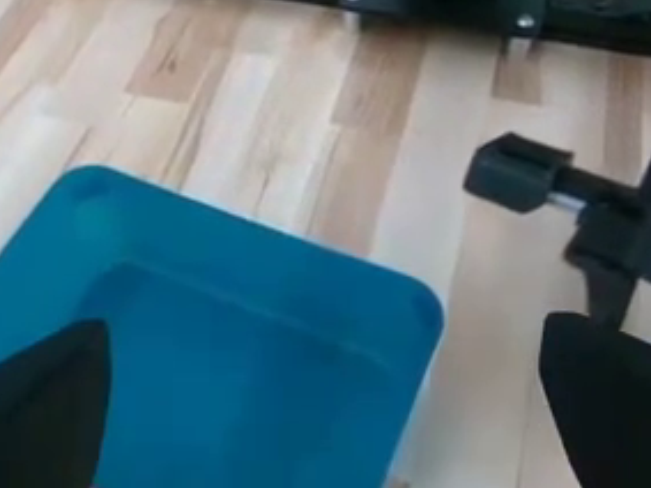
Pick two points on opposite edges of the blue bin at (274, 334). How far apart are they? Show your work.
Real span ≈ 19.4 cm
Edges: (0, 257), (393, 454)
Apparent span = √((393 - 0)² + (454 - 257)²) = 440 px
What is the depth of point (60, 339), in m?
0.098
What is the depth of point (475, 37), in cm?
47.9
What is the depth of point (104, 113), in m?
0.462
